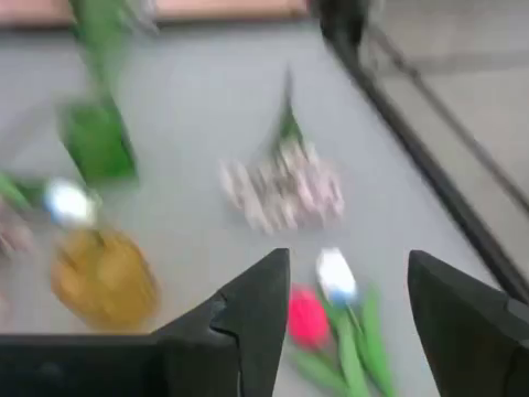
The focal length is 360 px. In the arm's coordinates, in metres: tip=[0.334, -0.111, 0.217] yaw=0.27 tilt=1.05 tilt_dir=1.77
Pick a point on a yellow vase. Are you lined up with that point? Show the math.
Yellow vase: at (103, 279)
Where the gripper would land if it went straight down: below the picture
Offset right in the picture ≈ -0.140 m
Offset up in the picture ≈ 0.054 m
Picture right, in the arm's axes = (cos(yaw), sin(yaw)) = (cos(0.27), sin(0.27)) = (0.964, 0.267)
Picture up, in the arm's axes = (-sin(yaw), cos(yaw)) = (-0.267, 0.964)
Move = offset right × picture right + offset up × picture up = -0.140 × (0.964, 0.267) + 0.054 × (-0.267, 0.964) = (-0.149, 0.015) m
Goal = tip + move = (0.334, -0.111) + (-0.149, 0.015) = (0.185, -0.096) m
Length of the move = √((-0.149)² + 0.015²) = 0.150 m
Lined up (within 0.02 m)? 0.150 ≥ 0.02, so no
